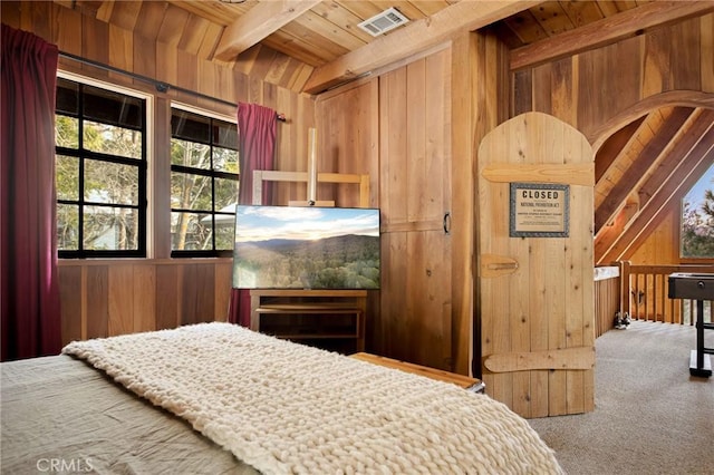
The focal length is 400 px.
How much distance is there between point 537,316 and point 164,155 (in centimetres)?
290

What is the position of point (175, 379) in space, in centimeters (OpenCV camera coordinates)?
(-45, 35, 99)

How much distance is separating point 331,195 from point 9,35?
2.47 metres

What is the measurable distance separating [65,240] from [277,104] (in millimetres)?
2041

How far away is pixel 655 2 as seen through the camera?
2465 millimetres

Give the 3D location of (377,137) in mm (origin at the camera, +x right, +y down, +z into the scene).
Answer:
(178, -862, 3441)

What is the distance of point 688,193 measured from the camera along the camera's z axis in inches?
232

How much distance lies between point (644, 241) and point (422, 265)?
16.5 ft

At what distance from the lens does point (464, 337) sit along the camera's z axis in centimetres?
277

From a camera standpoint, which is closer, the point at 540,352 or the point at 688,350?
the point at 540,352

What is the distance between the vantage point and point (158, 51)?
299 cm

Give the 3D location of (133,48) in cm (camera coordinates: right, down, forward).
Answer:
(-161, -136, 286)

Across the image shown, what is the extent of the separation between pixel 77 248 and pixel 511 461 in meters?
2.93

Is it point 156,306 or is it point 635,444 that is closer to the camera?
point 635,444

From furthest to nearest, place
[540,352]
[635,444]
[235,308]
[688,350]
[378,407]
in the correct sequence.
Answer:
[688,350]
[235,308]
[540,352]
[635,444]
[378,407]

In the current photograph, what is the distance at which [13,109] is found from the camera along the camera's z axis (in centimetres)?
229

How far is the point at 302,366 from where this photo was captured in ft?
3.66

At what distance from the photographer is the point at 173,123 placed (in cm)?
319

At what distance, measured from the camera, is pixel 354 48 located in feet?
11.2

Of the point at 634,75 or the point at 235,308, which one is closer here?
the point at 634,75

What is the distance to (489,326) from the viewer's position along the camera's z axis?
2.57 m

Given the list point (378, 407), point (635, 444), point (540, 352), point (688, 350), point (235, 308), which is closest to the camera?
point (378, 407)

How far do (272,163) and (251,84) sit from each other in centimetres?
71
